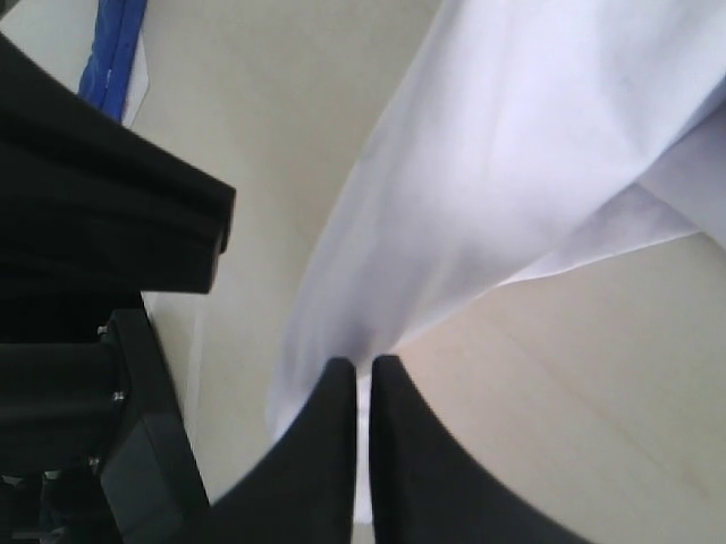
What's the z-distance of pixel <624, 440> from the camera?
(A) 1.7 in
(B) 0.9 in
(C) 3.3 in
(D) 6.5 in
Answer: (D)
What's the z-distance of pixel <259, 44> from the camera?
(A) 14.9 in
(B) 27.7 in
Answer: (A)
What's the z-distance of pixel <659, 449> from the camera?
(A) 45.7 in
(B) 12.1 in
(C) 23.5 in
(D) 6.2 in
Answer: (D)
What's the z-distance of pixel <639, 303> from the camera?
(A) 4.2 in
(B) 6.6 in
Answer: (B)
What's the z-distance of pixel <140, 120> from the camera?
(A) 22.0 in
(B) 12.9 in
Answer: (A)
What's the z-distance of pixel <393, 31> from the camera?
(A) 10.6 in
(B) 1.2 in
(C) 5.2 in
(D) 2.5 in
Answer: (A)
